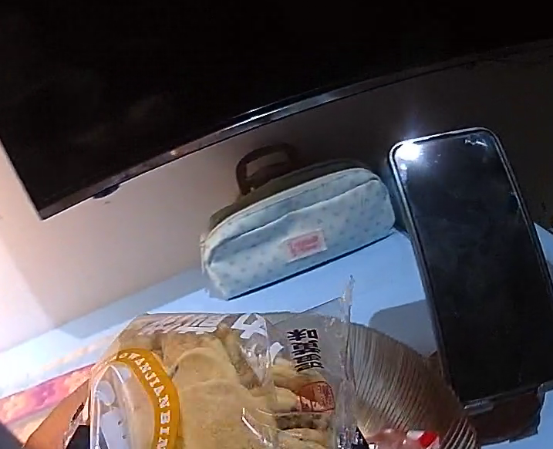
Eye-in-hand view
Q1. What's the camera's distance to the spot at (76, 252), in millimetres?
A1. 507 millimetres

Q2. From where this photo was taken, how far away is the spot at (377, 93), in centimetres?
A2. 52.1 centimetres

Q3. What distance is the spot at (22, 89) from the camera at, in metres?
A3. 0.335 metres

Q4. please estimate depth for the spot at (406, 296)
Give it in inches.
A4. 15.8 inches

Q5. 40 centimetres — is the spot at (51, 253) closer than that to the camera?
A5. Nope

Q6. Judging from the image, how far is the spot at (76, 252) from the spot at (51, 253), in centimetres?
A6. 3.0 centimetres

